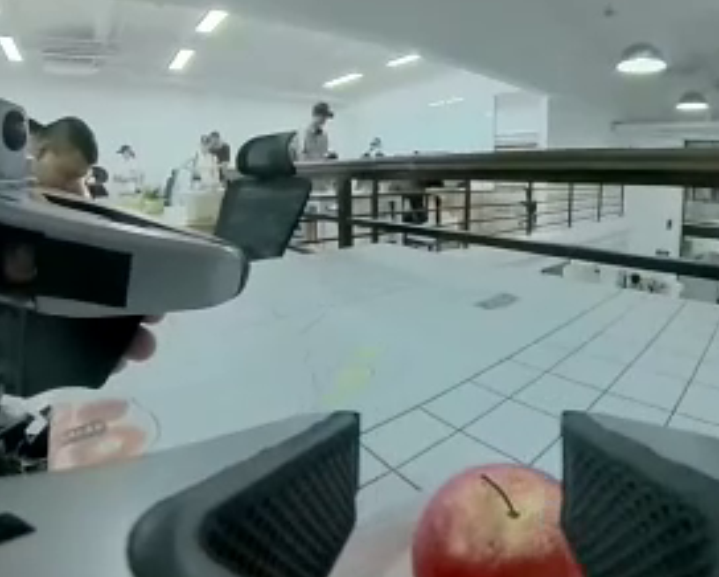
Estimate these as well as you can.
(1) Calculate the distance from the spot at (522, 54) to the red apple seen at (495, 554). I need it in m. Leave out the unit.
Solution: 4.89
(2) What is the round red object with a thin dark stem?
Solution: It is an apple.
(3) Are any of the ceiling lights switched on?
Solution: Yes, they are.
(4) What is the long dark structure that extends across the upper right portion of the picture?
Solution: It is a railing with horizontal bars.
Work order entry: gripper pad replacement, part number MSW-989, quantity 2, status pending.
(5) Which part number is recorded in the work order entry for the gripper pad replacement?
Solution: MSW-989
